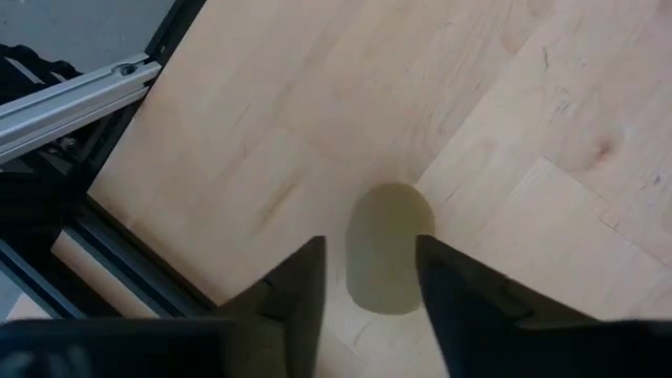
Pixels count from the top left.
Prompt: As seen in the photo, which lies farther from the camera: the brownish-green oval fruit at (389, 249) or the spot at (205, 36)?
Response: spot at (205, 36)

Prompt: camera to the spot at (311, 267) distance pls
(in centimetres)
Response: 8.0

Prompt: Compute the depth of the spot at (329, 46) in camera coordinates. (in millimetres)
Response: 224

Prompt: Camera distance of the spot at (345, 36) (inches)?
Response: 8.7

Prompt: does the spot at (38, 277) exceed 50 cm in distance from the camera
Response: No.

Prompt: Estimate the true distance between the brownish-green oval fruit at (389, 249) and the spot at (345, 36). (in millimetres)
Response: 141

